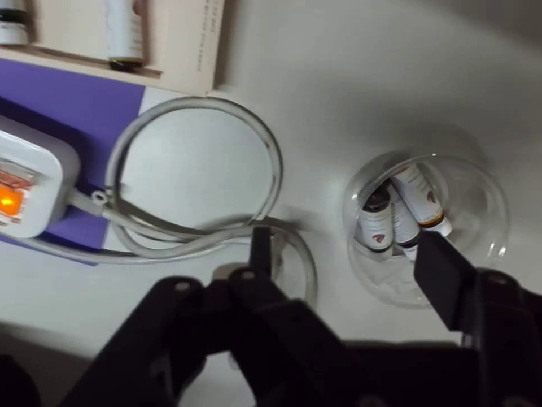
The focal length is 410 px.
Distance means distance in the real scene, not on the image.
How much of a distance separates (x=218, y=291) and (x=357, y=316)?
0.305 metres

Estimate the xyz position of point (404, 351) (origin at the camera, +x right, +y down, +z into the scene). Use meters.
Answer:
(0.031, 0.034, 0.095)

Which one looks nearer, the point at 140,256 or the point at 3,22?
the point at 3,22

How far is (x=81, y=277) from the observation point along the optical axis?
1.213 feet

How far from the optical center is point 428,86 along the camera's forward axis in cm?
33.8

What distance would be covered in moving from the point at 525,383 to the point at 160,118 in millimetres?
310

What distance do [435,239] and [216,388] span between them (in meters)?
0.333

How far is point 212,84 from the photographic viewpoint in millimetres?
301

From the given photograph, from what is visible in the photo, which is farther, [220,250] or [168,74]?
[220,250]

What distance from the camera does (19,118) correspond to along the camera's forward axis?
0.327 m

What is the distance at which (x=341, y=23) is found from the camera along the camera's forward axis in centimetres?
32.1

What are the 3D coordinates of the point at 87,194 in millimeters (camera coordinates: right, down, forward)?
(-153, -8, 347)

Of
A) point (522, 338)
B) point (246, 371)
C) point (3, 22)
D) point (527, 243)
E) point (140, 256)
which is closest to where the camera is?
point (522, 338)

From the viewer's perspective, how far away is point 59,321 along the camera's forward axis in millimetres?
381

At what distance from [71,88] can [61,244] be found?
13.3 centimetres

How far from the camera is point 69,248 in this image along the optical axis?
0.353 meters

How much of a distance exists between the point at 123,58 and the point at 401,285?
0.299 meters

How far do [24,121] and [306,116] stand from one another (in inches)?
8.84

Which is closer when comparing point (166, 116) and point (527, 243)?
point (166, 116)

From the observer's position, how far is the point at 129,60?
297 mm

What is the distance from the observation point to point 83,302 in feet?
1.237

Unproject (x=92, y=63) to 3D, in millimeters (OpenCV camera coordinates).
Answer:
(-133, -105, 309)

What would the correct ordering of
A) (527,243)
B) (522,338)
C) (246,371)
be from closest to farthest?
(522,338) → (246,371) → (527,243)
